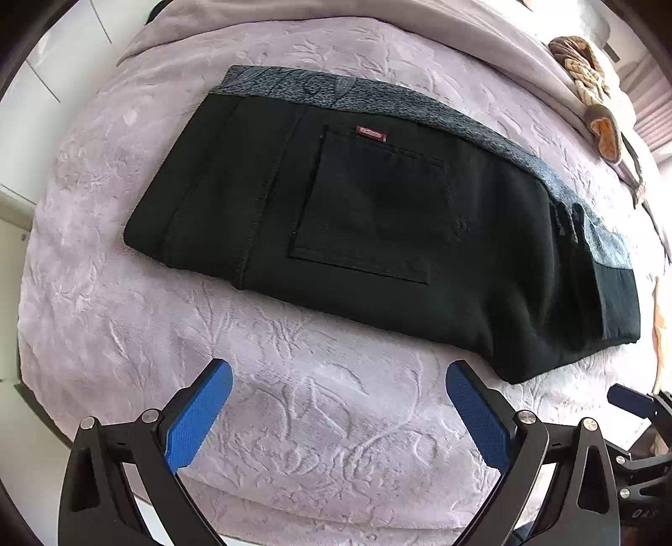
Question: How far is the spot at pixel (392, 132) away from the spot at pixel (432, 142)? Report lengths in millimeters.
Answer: ~39 millimeters.

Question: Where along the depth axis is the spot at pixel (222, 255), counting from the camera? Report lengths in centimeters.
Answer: ~17.4 centimeters.

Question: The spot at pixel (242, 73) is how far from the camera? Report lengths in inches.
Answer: ~7.8 inches.

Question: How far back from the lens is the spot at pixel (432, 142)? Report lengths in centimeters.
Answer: ~20.2 centimeters.

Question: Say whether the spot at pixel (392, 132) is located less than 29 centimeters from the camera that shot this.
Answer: Yes.

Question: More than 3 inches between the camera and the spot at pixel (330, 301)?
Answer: Yes.

